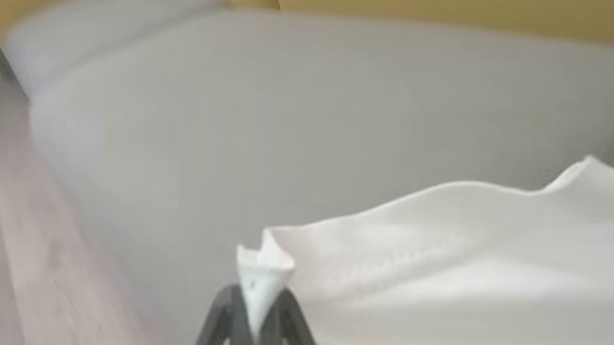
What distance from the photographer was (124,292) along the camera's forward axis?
3.615 ft

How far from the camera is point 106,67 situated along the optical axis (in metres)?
1.13

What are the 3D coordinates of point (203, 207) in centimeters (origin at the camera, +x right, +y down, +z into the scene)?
(-10.9, 3.6, 59.2)

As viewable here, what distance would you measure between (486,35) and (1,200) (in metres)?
1.45

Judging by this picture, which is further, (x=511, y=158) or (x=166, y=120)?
(x=166, y=120)

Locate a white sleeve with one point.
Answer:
(531, 338)

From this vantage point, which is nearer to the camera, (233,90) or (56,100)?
(233,90)

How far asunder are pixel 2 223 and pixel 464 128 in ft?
4.49

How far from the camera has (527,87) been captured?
0.64m

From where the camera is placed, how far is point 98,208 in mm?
780

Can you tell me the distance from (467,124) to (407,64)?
0.19 metres

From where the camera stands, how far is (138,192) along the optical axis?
0.68 m

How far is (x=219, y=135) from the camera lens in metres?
0.71

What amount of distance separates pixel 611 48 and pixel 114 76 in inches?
30.86

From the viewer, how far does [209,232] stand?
55.3cm

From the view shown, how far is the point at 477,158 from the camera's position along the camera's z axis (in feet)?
1.77

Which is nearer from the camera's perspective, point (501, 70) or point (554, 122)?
point (554, 122)

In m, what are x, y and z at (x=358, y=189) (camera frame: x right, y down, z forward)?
(0.046, 0.017, 0.531)
